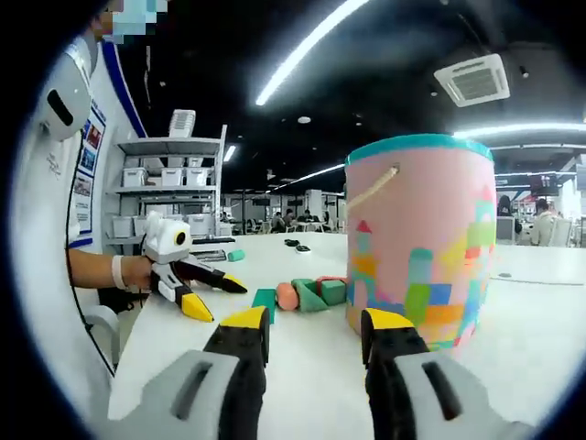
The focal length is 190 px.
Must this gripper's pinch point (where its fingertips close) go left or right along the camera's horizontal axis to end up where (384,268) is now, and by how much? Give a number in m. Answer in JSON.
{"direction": "right", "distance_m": 0.054}

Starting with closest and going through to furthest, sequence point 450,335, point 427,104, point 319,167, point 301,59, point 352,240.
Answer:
point 450,335
point 352,240
point 301,59
point 427,104
point 319,167

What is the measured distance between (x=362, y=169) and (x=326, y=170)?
5.53m

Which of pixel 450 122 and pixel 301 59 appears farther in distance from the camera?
pixel 450 122

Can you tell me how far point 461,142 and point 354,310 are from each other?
197mm

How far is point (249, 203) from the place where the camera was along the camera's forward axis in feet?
19.10

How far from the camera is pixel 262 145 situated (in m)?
4.13

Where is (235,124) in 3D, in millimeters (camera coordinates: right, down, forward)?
(-1395, -1913, 3139)

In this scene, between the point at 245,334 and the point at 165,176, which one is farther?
the point at 165,176

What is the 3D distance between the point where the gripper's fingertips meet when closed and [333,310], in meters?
0.14

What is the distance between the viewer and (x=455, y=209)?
0.390ft

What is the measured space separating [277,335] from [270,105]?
330.1 centimetres

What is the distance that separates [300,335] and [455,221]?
187mm

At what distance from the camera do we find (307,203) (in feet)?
18.78

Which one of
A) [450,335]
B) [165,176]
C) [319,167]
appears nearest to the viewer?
[450,335]

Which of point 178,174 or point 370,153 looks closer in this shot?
point 370,153

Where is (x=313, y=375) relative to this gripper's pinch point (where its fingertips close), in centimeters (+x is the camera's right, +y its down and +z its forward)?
(-0.7, 6.8, -0.6)

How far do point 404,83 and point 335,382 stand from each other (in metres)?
2.94

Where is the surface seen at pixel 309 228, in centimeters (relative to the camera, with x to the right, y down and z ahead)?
(4.0, 13.6, 588.0)

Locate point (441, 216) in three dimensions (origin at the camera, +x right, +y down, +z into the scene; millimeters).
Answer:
(103, -6, 124)

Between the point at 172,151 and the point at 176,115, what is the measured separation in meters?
0.51

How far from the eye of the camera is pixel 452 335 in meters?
0.12

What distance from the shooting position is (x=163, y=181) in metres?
1.73

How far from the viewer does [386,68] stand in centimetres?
162.7

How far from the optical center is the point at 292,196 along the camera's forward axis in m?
5.85

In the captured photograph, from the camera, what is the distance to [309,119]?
10.335 feet

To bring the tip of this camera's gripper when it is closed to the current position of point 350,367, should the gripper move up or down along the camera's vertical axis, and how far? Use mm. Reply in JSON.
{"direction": "down", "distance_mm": 67}
